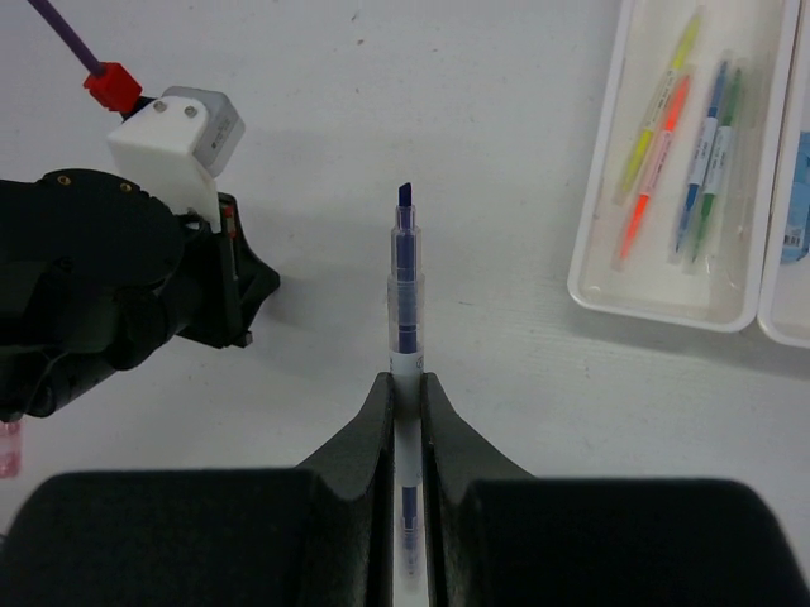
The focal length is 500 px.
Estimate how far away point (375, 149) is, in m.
0.411
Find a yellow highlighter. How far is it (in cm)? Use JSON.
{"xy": [660, 104], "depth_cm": 34.7}
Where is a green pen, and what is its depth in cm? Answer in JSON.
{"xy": [724, 138], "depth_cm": 32.8}
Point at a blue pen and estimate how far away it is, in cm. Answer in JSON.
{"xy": [701, 157], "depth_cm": 33.0}
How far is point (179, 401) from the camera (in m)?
0.421
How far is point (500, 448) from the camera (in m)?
0.345
